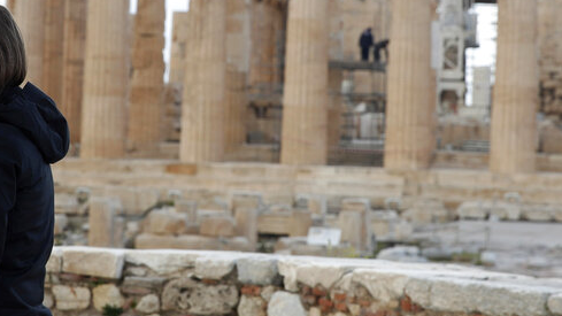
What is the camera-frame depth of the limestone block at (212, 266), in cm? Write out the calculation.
Edges: (193, 266), (235, 266)
True size across the line of sight ≈ 28.4 cm
Size in the image = 235 - 193 = 42 px
Focal length ≈ 1260 px
Distance = focal length * true size / size in the image = 1260 * 28.4 / 42 = 852.0 cm
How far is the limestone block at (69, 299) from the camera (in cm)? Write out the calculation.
Edges: (51, 295), (91, 295)
True size across the line of sight ≈ 27.0 cm
Size in the image = 91 - 51 = 40 px
Distance = focal length * true size / size in the image = 1260 * 27.0 / 40 = 850.5 cm
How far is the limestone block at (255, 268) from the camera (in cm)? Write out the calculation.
Edges: (236, 270), (278, 270)
True size across the line of sight ≈ 28.3 cm
Size in the image = 278 - 236 = 42 px
Distance = focal length * true size / size in the image = 1260 * 28.3 / 42 = 849.0 cm
